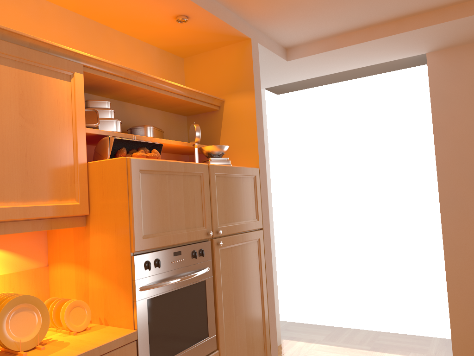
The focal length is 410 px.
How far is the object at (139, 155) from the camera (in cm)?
203.2
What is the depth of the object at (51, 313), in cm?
183.4
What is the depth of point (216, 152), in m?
2.580
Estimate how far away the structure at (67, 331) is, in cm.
181.6
